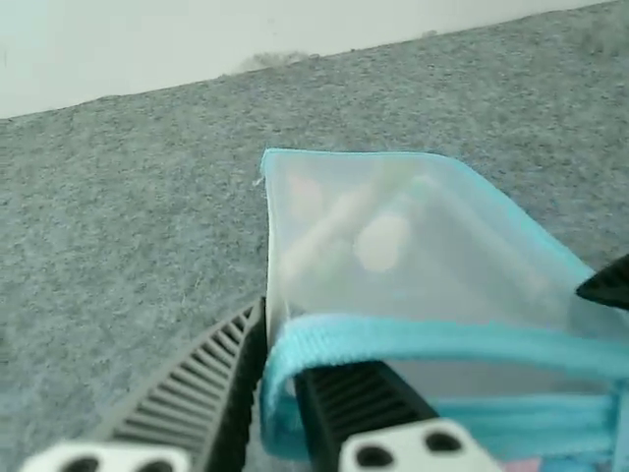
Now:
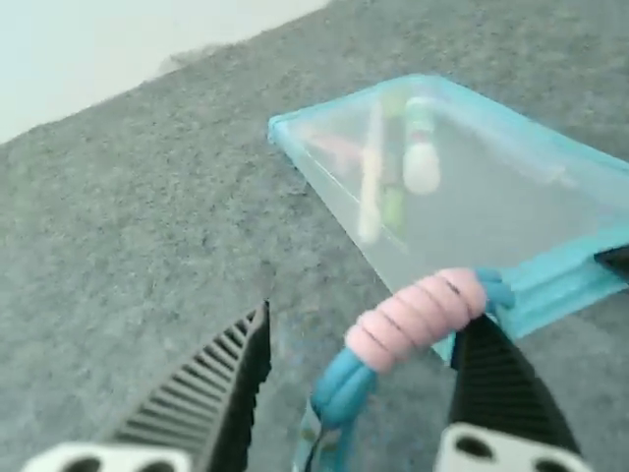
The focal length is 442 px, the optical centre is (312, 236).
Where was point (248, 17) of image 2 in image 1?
[341, 32]
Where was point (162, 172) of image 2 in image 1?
[226, 167]
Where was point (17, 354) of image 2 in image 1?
[37, 324]
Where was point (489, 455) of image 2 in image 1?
on the gripper
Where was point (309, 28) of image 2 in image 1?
[401, 54]
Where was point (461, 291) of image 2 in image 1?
moved
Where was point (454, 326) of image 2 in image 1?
moved
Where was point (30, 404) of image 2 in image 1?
[39, 382]
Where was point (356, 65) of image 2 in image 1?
[447, 100]
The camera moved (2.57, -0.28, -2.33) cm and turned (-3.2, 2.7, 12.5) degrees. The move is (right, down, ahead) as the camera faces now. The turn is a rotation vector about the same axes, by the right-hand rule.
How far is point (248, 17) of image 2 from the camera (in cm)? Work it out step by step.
Same point in image 1: (341, 32)
Lens distortion: small
With the camera's turn undone = (341, 32) rotated by (3.2, -2.7, -12.5) degrees = (272, 2)
Shift in x = 272 - 248 = 24 px
Pixels from centre = 272 - 312 = -40 px
Depth = (focal length · move right - pixels from centre · move ahead) / shift = (442 · 2.57 - (-40) · (-2.33)) / 24 = (1135.94 - 93.2) / 24 = 1042.74 / 24 = 43.4 cm
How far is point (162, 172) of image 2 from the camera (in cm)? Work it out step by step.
Same point in image 1: (226, 167)
Lens distortion: small
With the camera's turn undone = (226, 167) rotated by (3.2, -2.7, -12.5) degrees = (187, 164)
Shift in x = 187 - 162 = 25 px
Pixels from centre = 187 - 312 = -125 px
Depth = (focal length · move right - pixels from centre · move ahead) / shift = (442 · 2.57 - (-125) · (-2.33)) / 25 = (1135.94 - 291.25) / 25 = 844.69 / 25 = 33.8 cm
